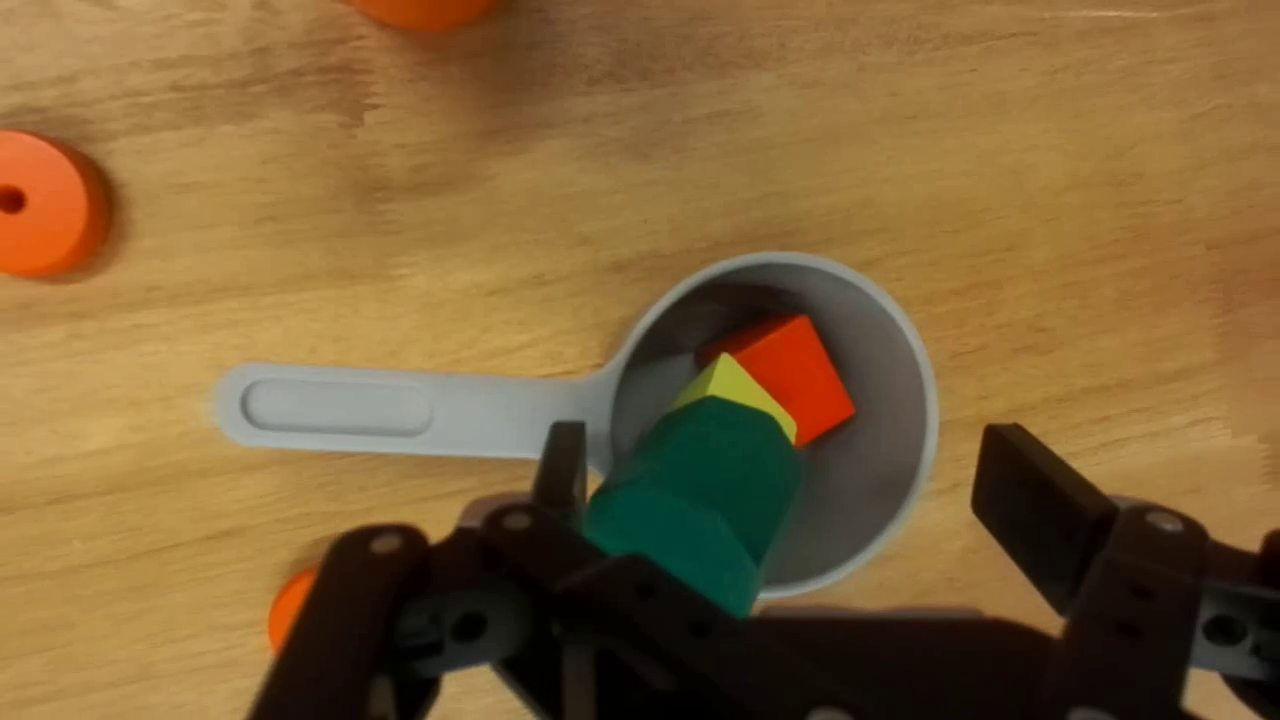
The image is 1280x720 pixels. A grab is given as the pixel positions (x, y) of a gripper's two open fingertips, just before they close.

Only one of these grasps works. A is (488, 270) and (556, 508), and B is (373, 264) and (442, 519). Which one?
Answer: B

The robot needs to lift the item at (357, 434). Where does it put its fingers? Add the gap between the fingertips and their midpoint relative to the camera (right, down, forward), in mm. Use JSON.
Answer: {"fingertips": [[453, 321], [459, 473]], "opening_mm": 41, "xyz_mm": [-49, 9, 193]}

